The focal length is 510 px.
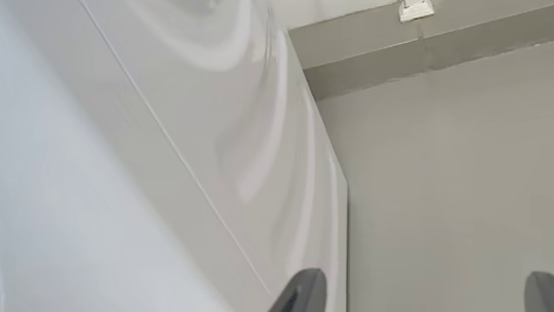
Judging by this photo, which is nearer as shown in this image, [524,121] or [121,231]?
[121,231]

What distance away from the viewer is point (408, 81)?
0.992 metres

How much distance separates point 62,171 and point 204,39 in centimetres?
16.2

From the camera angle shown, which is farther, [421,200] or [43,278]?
[421,200]

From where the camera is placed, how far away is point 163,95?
1.059ft

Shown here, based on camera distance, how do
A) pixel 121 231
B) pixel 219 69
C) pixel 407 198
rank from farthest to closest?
pixel 407 198, pixel 219 69, pixel 121 231

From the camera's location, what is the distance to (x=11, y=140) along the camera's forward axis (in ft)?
0.886

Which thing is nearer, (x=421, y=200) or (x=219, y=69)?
(x=219, y=69)

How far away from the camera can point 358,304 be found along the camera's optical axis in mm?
591

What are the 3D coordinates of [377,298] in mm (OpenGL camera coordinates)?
(115, -168, -588)

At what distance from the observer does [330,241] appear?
600 mm

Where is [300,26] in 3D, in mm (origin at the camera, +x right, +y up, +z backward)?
(54, 278, -1150)

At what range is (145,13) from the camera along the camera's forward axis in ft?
1.074

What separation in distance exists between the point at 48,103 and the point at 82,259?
98mm

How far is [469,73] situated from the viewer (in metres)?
0.932

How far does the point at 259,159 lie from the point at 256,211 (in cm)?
5.3

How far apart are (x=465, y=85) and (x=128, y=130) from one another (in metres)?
0.749

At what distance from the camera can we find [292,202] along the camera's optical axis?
504 millimetres

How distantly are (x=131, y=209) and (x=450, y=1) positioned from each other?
0.946 m

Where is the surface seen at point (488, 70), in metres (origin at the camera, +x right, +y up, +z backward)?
(0.393, 0.165, -0.919)

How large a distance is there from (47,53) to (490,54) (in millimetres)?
875

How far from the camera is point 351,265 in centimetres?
65.0

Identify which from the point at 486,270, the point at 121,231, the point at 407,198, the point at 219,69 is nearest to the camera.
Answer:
the point at 121,231
